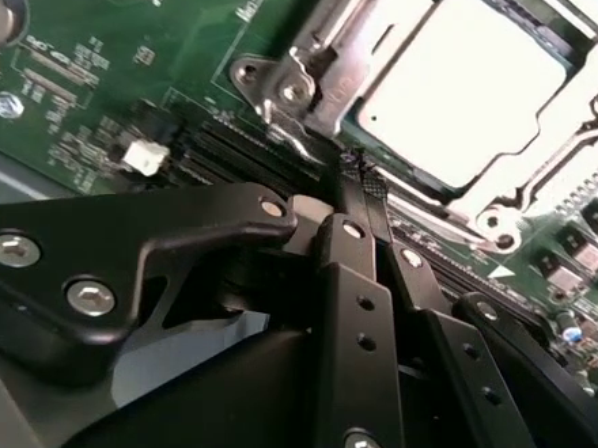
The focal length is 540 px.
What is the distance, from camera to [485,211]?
156 millimetres

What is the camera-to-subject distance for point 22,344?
69 mm

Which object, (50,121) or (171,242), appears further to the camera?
(50,121)

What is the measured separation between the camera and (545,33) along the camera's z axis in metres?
0.13

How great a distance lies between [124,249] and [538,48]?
4.26 inches

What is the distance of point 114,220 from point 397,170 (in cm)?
9.0

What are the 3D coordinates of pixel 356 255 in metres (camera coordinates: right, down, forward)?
(0.012, 0.007, 0.112)

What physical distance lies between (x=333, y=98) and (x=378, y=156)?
0.02 metres

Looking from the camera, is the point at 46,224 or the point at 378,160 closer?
the point at 46,224

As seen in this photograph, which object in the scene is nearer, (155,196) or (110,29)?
(155,196)

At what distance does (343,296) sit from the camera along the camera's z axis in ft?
0.30

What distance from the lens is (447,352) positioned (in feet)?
0.30

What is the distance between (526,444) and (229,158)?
10.7 centimetres

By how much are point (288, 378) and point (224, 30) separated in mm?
96

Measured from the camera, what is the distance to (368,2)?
0.417 ft

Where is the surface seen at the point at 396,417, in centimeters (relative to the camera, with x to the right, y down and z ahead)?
(1.3, 2.6, 7.1)

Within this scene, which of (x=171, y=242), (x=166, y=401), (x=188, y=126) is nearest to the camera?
(x=166, y=401)

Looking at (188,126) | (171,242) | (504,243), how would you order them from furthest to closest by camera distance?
(504,243) → (188,126) → (171,242)

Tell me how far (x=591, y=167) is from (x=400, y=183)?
0.184 feet

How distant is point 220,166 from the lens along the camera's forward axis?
15.6 centimetres

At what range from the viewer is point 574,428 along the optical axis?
93mm

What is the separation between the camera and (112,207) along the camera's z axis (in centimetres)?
9.1

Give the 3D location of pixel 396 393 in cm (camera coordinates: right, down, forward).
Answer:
(1.4, 2.4, 7.6)
